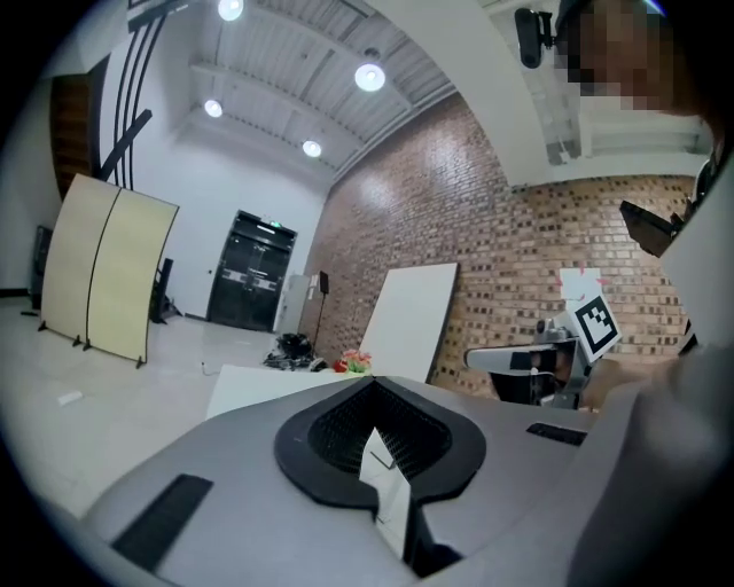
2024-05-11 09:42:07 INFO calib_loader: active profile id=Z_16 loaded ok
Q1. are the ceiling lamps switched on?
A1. yes, they're on

Q2. What's the z-distance of the table at pixel 248,385 from the camera?
A2. 1.9 feet

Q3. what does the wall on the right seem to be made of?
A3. brick

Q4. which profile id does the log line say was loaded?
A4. the log says the active profile id is Z_16.

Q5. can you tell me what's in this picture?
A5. it's a fisheye view of a big indoor room with a grey gripper in front, a patterned wall, a dark double door, a folding screen and a person at the right edge.

